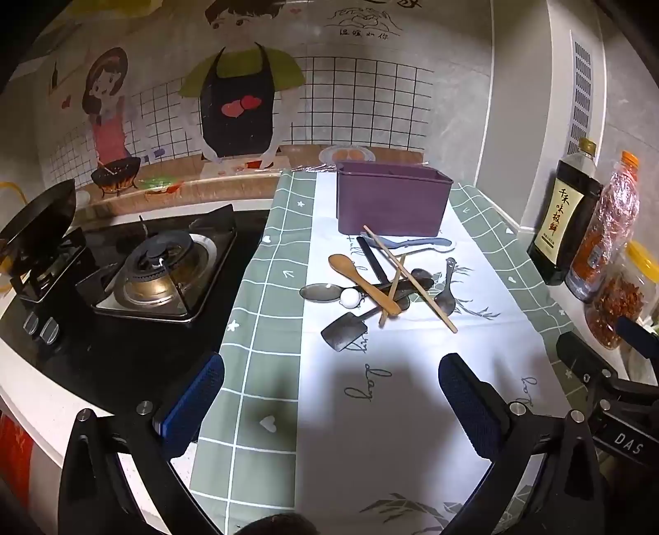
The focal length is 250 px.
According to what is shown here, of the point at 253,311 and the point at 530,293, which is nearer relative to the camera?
the point at 253,311

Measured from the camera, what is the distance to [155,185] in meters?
0.493

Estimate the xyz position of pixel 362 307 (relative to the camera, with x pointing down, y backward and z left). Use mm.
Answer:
(33, -287, -37)

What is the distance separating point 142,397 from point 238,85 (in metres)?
0.542

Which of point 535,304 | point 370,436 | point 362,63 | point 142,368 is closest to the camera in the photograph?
point 370,436

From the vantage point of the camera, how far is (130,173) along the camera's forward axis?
463 millimetres

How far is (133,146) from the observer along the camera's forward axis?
42.0cm

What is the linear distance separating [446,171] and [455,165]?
0.029 m

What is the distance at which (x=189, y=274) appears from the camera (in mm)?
312

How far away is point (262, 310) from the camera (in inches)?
10.77

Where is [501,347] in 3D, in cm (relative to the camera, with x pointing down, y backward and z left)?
(8.1, -23.6, -19.8)

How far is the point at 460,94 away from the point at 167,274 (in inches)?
24.89

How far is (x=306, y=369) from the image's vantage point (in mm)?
224

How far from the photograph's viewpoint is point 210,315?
10.40 inches

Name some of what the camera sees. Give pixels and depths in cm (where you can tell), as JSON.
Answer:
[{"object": "green checked cloth", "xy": [264, 288], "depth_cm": 29.6}, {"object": "gas stove", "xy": [161, 272], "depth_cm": 27.4}, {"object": "wooden spoon", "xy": [363, 280], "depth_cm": 29.9}, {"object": "utensils", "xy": [383, 288]}, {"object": "purple holder box", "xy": [391, 200], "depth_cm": 37.0}, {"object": "small dark spatula", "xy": [344, 331], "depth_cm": 25.7}]

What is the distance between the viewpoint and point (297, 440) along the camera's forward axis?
17.0 centimetres

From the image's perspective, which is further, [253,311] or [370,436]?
[253,311]

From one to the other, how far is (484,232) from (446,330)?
27.2cm
